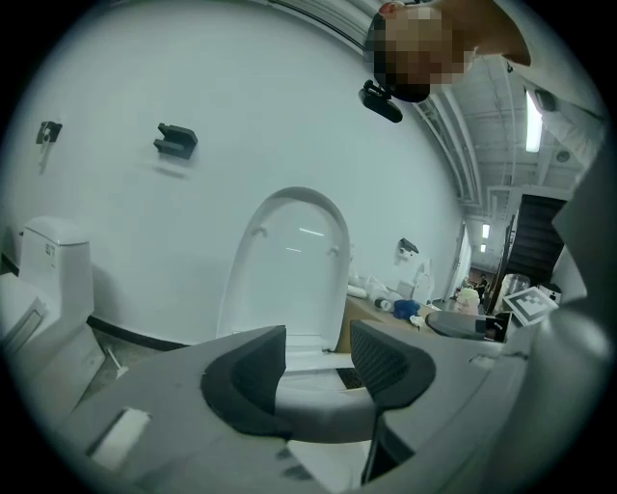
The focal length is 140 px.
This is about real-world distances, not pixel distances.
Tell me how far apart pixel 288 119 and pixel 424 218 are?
5.343 ft

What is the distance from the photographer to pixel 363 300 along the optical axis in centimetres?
56.1

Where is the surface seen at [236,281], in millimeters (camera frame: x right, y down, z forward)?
(-210, 96, 376)

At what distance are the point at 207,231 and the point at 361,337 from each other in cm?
68.0

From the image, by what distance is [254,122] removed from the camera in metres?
0.539

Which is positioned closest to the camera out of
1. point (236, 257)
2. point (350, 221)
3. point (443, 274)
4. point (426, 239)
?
point (236, 257)

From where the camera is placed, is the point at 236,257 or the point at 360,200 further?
the point at 360,200

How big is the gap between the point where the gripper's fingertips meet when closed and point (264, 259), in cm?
33.9

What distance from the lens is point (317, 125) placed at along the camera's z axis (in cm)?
68.0

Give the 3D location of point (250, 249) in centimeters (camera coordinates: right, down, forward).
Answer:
(-17.6, 0.7, 39.7)

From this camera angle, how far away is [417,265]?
1.468 metres

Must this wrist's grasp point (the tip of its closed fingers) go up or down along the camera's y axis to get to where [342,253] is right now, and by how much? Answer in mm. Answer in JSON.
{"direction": "up", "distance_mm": 32}

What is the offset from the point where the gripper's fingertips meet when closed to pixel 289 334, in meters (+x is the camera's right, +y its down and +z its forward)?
(-0.081, 0.235, 0.327)

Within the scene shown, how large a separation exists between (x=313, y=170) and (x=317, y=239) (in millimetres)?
450

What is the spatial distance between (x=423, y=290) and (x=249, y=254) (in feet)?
4.293

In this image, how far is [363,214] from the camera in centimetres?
93.6

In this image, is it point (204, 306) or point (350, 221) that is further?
point (350, 221)

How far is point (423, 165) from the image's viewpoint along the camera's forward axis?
4.109 ft

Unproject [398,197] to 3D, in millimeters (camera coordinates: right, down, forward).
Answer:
(737, -423, 1094)

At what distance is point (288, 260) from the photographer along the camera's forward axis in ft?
1.465

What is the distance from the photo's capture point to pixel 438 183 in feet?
4.914

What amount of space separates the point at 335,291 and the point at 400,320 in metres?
0.258

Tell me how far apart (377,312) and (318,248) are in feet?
1.006

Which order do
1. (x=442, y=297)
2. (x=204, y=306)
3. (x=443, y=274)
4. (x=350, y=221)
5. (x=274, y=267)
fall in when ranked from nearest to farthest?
1. (x=274, y=267)
2. (x=204, y=306)
3. (x=350, y=221)
4. (x=443, y=274)
5. (x=442, y=297)

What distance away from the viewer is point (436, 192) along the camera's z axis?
4.866ft

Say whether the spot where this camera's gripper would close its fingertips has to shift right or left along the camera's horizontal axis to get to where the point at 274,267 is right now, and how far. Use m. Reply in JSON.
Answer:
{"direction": "left", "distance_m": 0.121}

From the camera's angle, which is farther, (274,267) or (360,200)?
(360,200)
